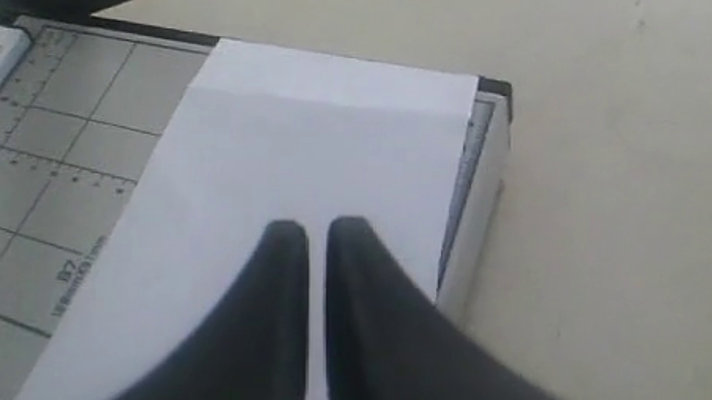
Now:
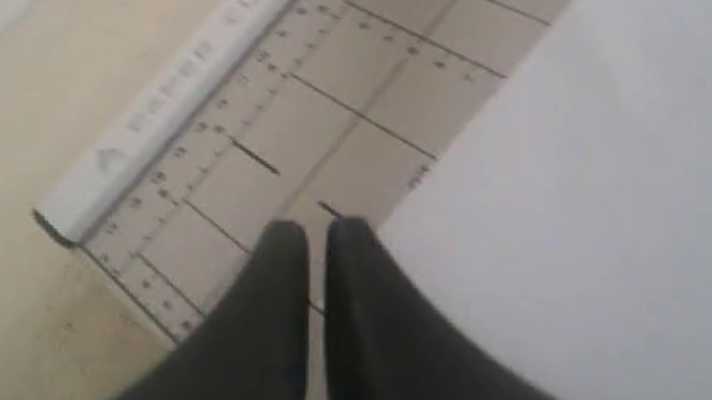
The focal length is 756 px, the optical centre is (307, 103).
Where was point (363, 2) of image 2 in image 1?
[10, 143]
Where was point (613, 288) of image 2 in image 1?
[203, 310]
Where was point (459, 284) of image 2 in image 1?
[99, 341]
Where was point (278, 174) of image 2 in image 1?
out of view
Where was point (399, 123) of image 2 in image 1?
[47, 232]
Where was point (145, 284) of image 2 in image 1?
out of view
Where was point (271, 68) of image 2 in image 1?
out of view
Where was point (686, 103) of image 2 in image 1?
[239, 171]
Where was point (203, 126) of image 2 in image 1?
out of view
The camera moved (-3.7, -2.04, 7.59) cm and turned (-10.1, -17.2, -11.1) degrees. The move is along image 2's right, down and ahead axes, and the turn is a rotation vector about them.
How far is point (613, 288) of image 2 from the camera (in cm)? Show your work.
Match in image 1: (203, 310)
Lens distortion: small
Corrected for the turn = (203, 310) rotated by (10.1, 17.2, 11.1) degrees = (406, 170)
Disparity in x = 406 - 613 = -207 px
Pixels from centre = 406 - 307 = 99 px
Depth = (focal length · move right - pixels from centre · move ahead) / disparity = (756 · (-3.7) - 99 · 7.59) / (-207) = (-2797.2 - 751.41) / (-207) = -3548.61 / (-207) = 17.1 cm
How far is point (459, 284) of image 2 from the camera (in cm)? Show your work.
Match in image 1: (99, 341)
Lens distortion: small
Corrected for the turn = (99, 341) rotated by (10.1, 17.2, 11.1) degrees = (307, 175)
Disparity in x = 307 - 459 = -152 px
Pixels from centre = 307 - 307 = 0 px
Depth = (focal length · move right - pixels from centre · move ahead) / disparity = (756 · (-3.7) - 0 · 7.59) / (-152) = (-2797.2 - 0) / (-152) = -2797.2 / (-152) = 18.4 cm
